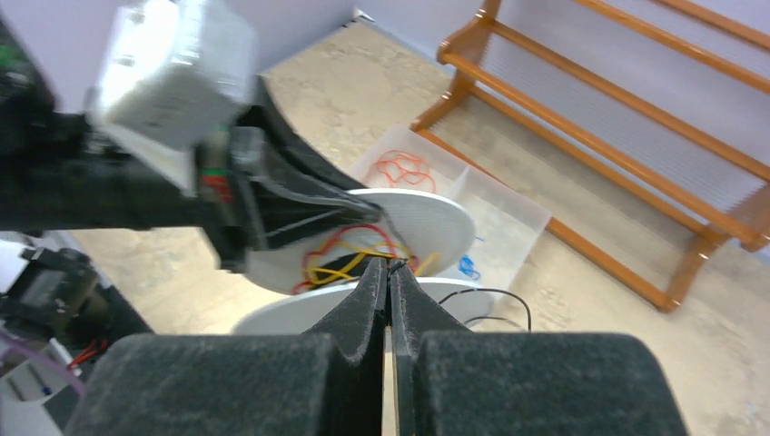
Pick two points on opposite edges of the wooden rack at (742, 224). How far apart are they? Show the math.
Real size ≈ 50.2 cm
Edges: (441, 44), (722, 244)
Size in pixels = √((722 - 441)² + (244 - 44)²) = 345 px
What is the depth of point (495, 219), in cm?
63.7
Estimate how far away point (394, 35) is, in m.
0.890
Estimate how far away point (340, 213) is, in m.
0.254
